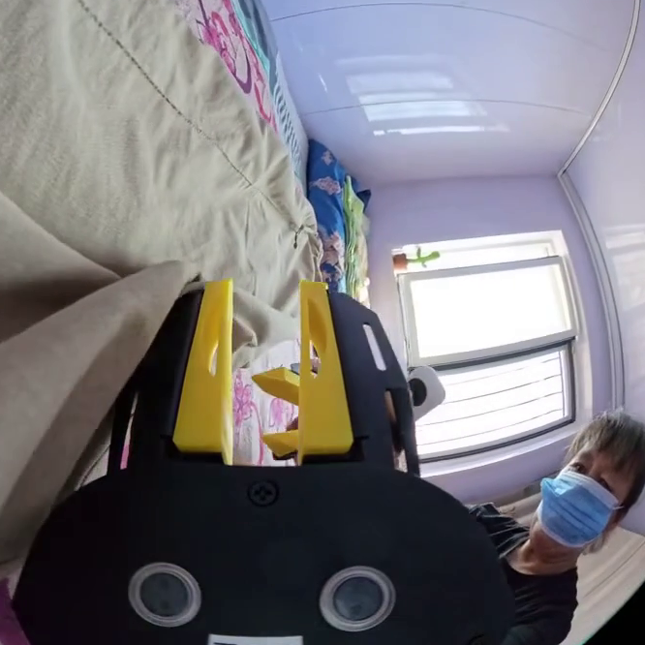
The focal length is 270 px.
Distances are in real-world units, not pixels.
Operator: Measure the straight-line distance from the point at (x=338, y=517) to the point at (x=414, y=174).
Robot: 2050 mm
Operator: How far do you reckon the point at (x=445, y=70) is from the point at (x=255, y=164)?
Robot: 1368 mm
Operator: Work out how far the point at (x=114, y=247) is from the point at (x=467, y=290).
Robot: 1955 mm
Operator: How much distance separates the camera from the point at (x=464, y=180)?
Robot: 1731 mm
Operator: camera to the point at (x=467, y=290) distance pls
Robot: 1722 mm
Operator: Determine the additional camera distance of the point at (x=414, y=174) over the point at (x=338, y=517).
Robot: 1637 mm
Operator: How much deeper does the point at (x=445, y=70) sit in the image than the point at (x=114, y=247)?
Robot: 779 mm
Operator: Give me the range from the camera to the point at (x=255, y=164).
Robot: 265 mm
